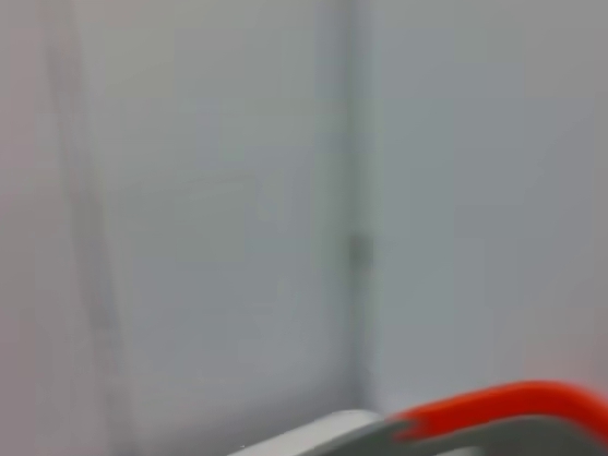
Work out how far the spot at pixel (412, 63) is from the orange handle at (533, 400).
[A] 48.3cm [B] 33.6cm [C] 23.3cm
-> B
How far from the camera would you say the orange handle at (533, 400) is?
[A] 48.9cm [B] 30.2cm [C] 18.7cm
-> A
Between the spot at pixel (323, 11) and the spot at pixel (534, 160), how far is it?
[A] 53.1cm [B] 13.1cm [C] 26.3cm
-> C
